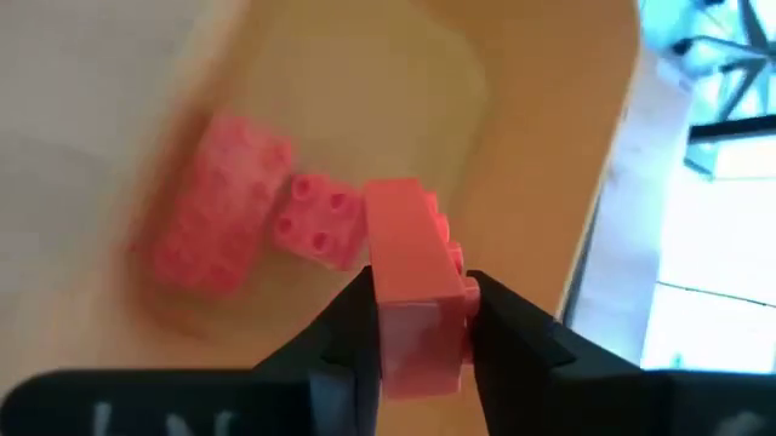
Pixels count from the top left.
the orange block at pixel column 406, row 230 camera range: 10.9 cm.
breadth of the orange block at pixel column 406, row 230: 2.2 cm.
